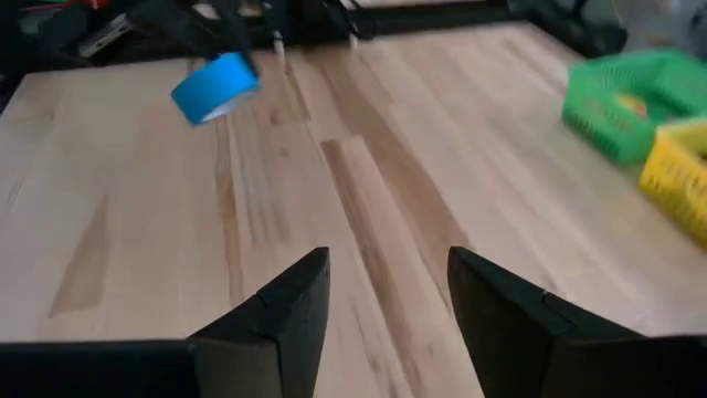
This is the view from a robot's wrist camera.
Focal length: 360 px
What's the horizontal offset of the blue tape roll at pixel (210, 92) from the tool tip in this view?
0.117 m to the left
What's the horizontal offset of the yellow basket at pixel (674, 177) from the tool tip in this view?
0.253 m to the right
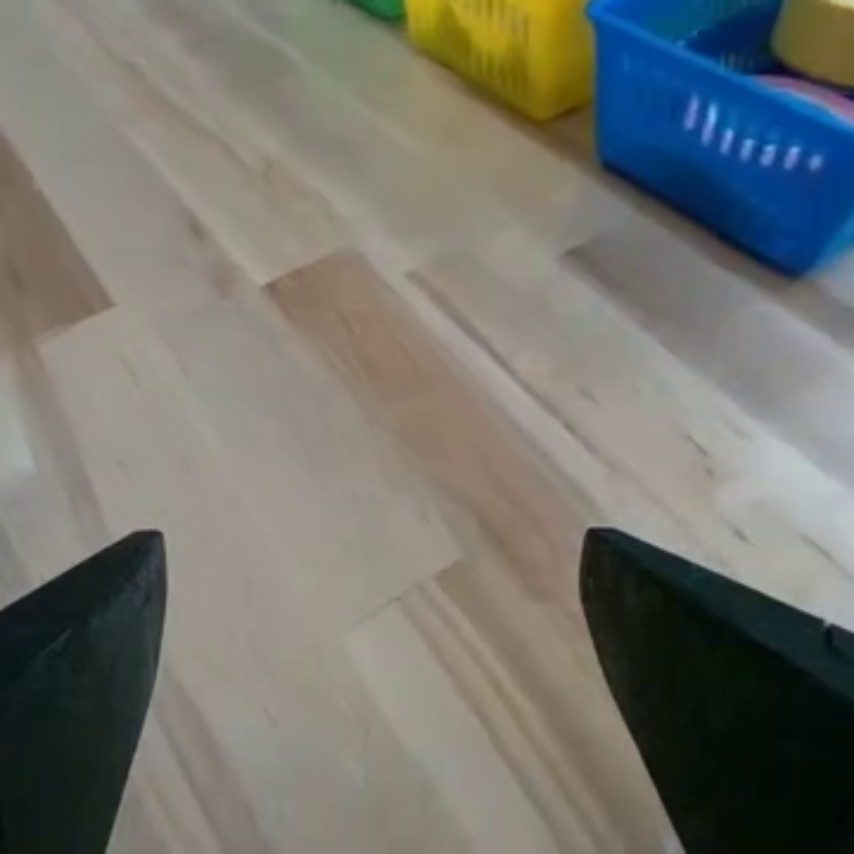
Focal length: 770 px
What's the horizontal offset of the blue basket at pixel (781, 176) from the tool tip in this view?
0.129 m to the right
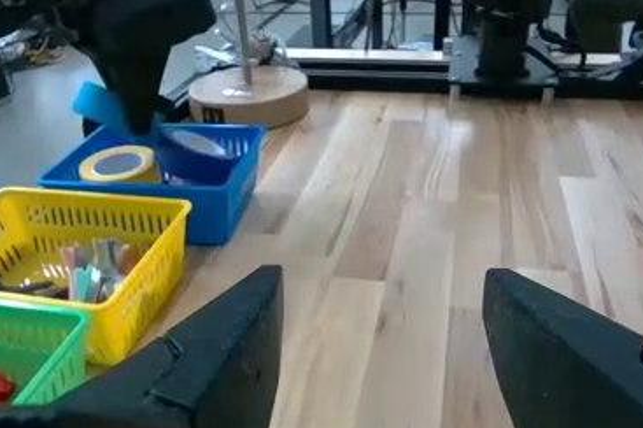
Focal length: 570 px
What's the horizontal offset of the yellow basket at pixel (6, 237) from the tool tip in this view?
0.250 m to the left
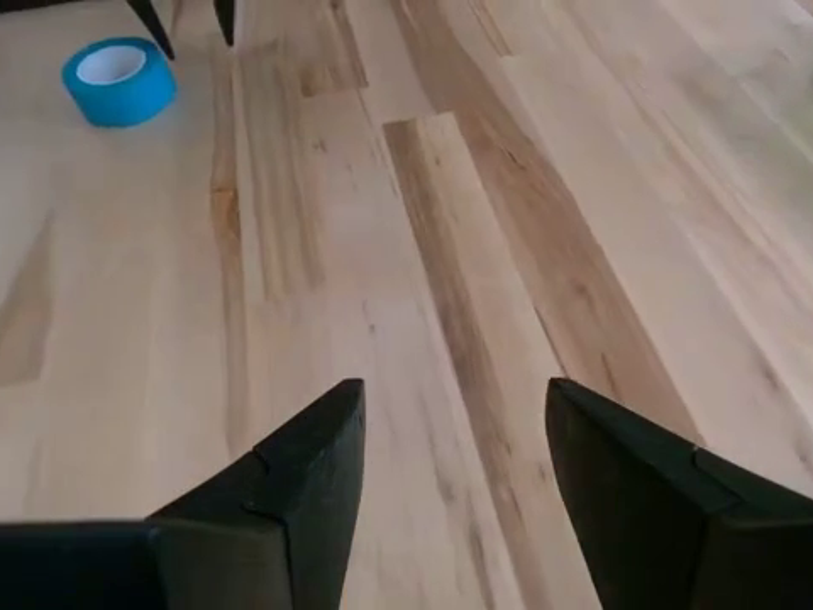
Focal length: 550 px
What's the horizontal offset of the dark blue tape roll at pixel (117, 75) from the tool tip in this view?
0.204 m to the left
